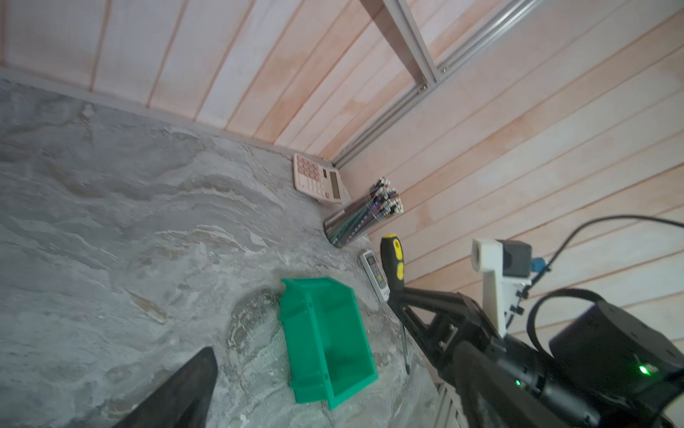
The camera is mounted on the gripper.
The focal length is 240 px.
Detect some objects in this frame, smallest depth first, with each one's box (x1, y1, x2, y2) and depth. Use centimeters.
- green plastic bin: [280, 277, 378, 409], 44.0 cm
- pen holder: [323, 178, 403, 248], 52.1 cm
- white calculator: [293, 154, 342, 203], 64.6 cm

